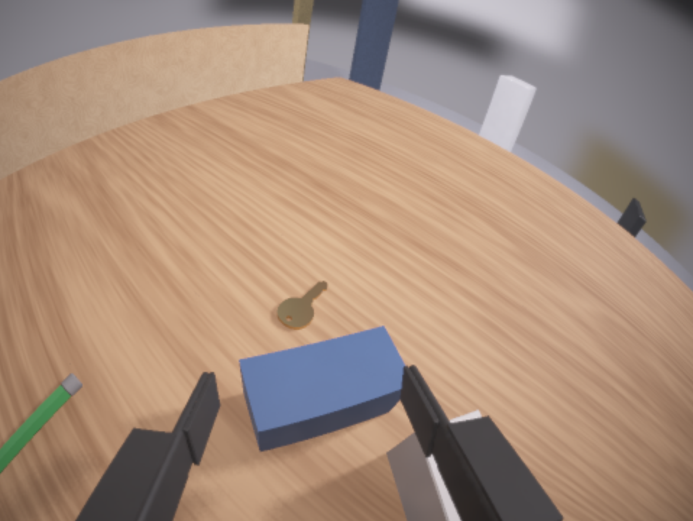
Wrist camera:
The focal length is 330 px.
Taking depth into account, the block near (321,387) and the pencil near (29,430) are 16.1 centimetres apart.
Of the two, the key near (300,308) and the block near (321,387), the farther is the key.
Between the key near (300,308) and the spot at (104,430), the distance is 13.8 centimetres.
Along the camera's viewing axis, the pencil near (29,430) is 10.1 centimetres out.
